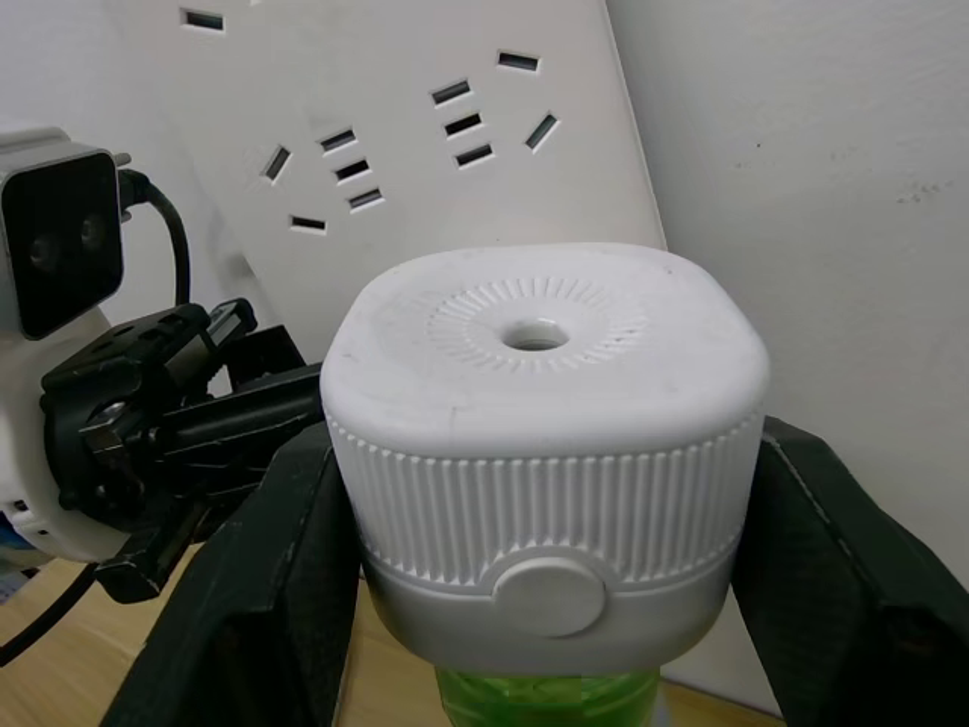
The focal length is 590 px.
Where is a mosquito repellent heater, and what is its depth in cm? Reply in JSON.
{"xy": [545, 439], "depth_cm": 6.0}
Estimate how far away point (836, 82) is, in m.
0.123
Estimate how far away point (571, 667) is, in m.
0.074
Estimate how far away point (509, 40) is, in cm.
10.3
